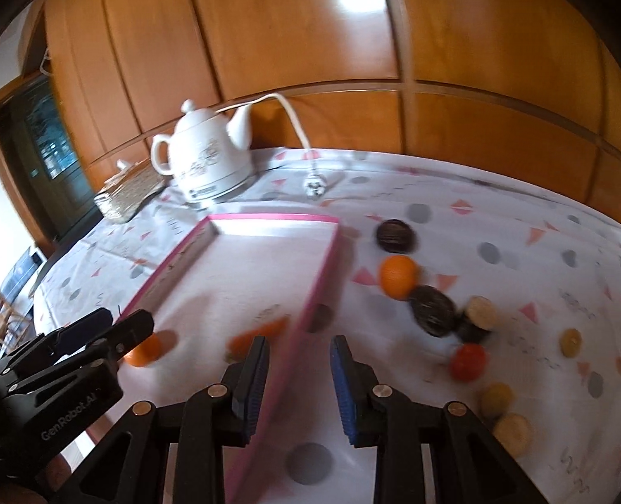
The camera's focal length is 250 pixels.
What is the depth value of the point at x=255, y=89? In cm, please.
43.1 centimetres
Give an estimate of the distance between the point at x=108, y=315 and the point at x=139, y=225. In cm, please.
39.2 centimetres
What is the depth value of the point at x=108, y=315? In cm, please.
14.7 centimetres
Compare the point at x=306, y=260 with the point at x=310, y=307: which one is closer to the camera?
The point at x=310, y=307
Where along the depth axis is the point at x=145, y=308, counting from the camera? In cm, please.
23.7 centimetres
